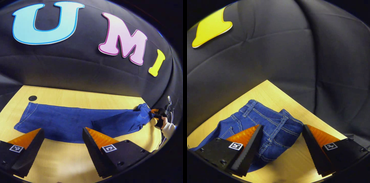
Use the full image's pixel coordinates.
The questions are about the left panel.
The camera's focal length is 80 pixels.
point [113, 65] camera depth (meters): 0.404
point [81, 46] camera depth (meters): 0.303
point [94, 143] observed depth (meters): 0.097
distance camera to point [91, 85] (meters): 0.502
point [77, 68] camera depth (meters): 0.393
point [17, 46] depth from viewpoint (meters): 0.201
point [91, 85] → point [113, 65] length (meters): 0.191
